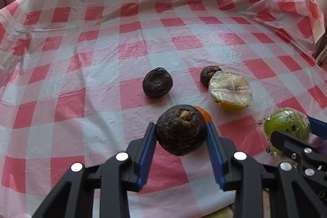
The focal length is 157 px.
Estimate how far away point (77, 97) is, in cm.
20.2
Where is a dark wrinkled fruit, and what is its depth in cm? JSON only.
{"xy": [181, 133], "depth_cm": 10.4}
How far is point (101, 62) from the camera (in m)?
0.259
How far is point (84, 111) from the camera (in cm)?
18.7
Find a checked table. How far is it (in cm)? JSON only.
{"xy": [106, 48], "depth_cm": 29.1}
